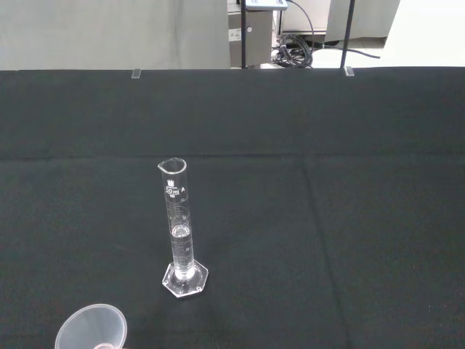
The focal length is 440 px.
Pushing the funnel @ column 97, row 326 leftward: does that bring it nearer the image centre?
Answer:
no
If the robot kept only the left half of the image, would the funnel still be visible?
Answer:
yes
